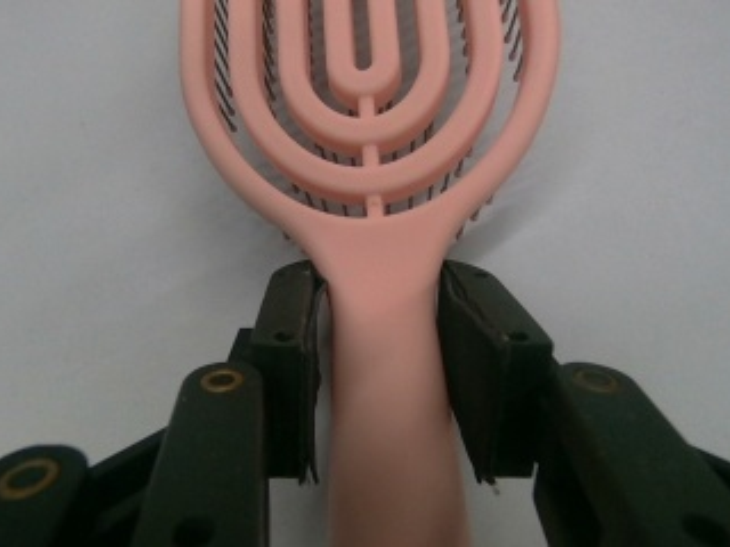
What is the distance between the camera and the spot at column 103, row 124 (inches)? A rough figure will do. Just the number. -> 5
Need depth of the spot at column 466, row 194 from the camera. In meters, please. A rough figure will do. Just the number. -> 0.09
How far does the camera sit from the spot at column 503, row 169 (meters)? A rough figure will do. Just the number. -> 0.09
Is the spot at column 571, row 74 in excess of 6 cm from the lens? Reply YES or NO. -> YES
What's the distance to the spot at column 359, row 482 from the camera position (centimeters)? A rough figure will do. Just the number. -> 8
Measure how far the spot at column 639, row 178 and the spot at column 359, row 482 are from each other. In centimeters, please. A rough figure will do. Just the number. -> 10
